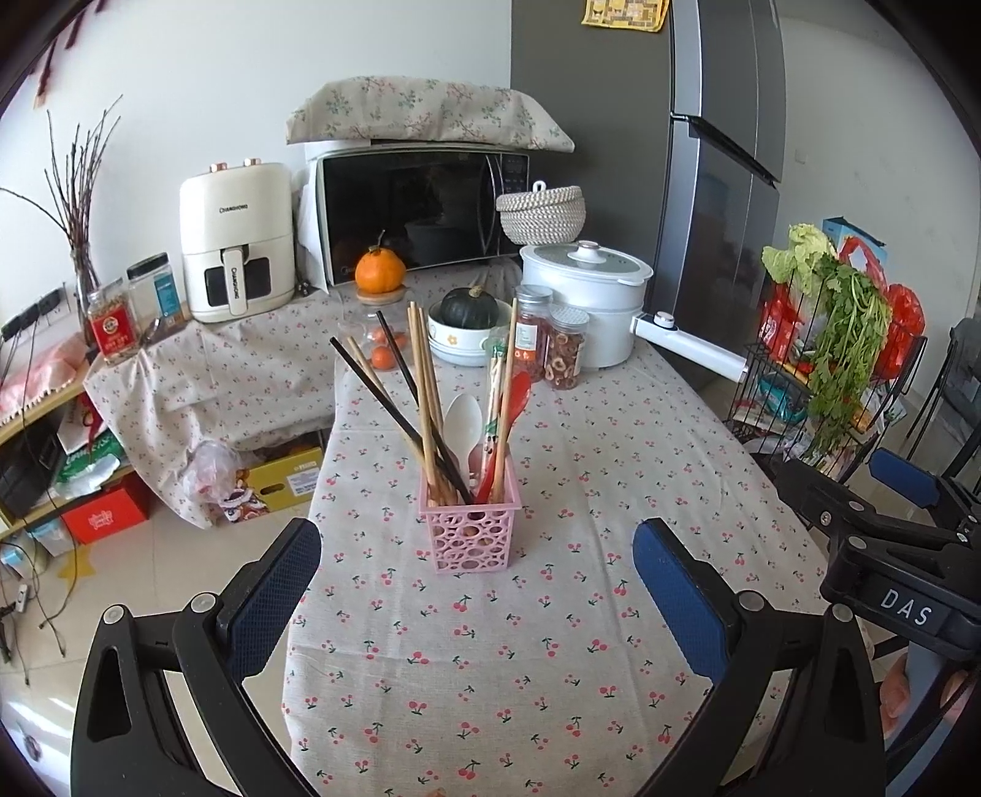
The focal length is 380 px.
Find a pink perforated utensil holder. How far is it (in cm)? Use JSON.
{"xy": [468, 537], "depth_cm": 30.2}
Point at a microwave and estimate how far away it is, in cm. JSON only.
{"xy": [427, 200], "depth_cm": 64.2}
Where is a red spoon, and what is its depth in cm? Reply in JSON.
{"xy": [519, 383], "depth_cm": 31.9}
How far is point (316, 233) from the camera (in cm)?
58.1
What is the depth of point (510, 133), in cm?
60.6
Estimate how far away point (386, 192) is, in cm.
58.4
